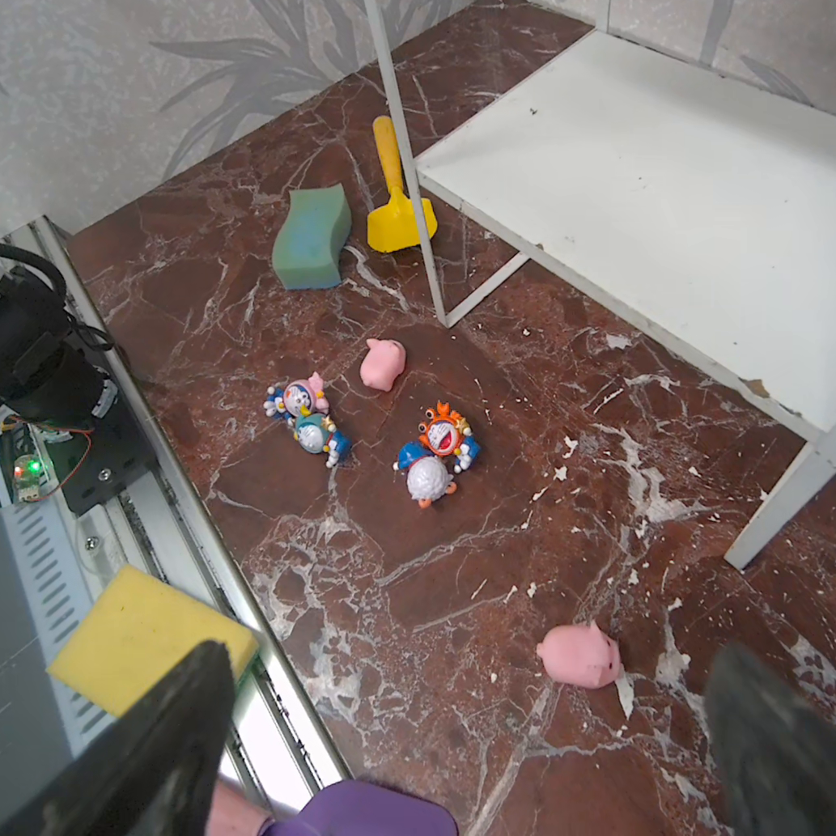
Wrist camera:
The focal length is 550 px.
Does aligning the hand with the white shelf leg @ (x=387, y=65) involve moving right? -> No.
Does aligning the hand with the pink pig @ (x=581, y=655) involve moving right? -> Yes.
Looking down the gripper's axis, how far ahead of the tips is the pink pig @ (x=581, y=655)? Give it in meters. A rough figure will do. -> About 0.15 meters.
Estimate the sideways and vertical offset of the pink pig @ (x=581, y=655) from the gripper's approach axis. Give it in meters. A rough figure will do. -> Right 0.07 meters, then down 0.20 meters.
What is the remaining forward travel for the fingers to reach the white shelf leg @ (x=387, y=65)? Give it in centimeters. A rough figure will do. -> About 28 centimeters.
